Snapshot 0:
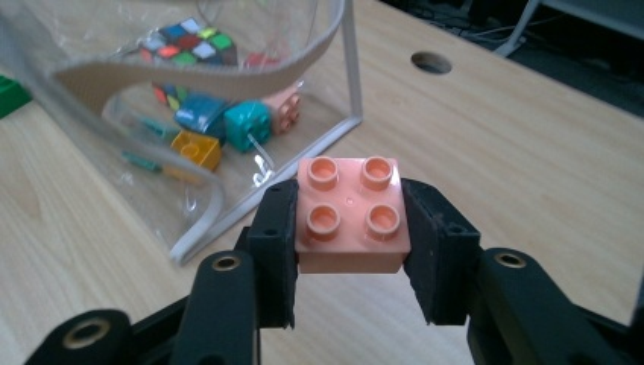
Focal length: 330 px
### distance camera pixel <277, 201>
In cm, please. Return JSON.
{"estimate_cm": 9}

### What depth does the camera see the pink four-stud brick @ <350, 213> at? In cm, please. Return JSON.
{"estimate_cm": 10}

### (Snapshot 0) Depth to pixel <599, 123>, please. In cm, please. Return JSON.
{"estimate_cm": 35}

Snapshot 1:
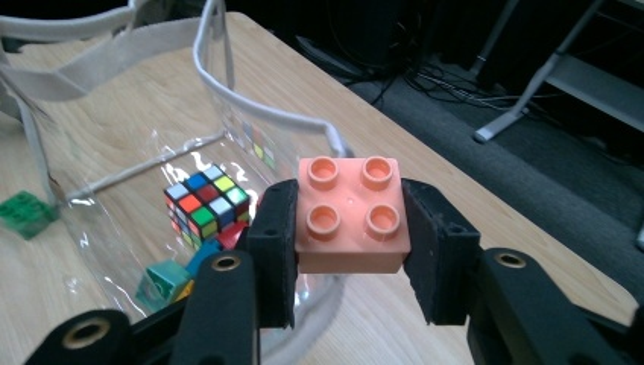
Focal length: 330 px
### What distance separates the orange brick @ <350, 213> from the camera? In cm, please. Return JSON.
{"estimate_cm": 10}

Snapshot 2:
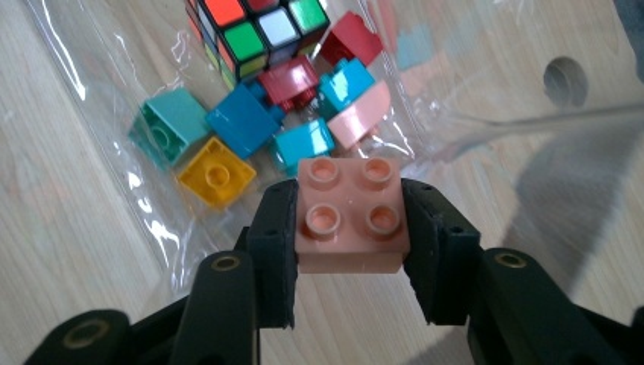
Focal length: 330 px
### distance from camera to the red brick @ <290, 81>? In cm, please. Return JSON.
{"estimate_cm": 19}

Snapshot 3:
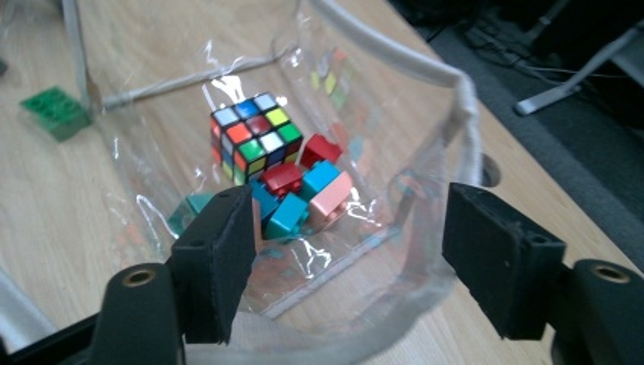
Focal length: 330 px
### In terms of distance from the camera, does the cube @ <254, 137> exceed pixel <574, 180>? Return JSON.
{"estimate": false}

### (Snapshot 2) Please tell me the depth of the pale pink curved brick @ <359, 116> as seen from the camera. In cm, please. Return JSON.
{"estimate_cm": 20}

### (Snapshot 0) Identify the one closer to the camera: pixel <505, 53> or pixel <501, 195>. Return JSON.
{"estimate": "pixel <501, 195>"}

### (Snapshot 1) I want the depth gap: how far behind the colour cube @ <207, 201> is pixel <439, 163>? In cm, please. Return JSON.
{"estimate_cm": 18}

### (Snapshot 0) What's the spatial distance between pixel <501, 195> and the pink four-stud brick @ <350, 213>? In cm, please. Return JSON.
{"estimate_cm": 23}

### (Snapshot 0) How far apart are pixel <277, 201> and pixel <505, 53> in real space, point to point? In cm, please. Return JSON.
{"estimate_cm": 195}

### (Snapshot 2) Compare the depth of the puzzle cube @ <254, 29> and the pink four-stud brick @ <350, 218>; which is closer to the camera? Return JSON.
{"estimate": "pink four-stud brick"}

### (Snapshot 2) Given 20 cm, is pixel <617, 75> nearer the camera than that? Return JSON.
{"estimate": false}

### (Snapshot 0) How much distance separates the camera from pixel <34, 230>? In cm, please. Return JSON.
{"estimate_cm": 22}

